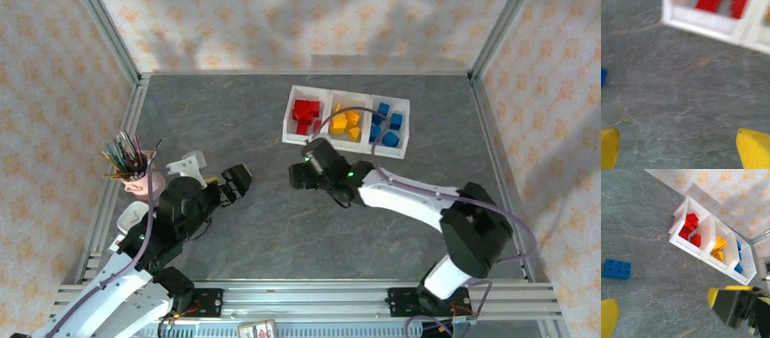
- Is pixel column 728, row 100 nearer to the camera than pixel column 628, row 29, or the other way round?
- Pixel column 728, row 100
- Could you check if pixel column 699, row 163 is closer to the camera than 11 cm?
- No
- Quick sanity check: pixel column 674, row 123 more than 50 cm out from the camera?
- No
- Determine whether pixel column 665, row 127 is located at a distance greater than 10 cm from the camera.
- Yes
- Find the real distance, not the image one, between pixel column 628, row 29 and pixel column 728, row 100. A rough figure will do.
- 22 cm
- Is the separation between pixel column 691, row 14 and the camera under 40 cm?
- Yes
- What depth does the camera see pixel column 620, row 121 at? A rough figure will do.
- 21 cm
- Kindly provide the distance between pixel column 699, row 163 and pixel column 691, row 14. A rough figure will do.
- 20 cm
